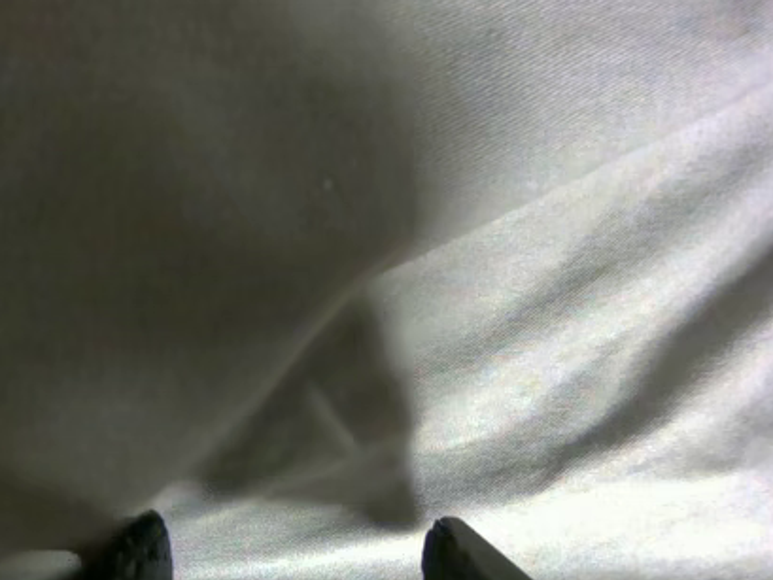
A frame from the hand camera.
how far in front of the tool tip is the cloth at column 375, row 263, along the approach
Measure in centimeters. approx. 2.3 cm
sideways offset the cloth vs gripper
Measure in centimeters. 1.3 cm right
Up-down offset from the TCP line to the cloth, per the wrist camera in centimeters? 3.9 cm up
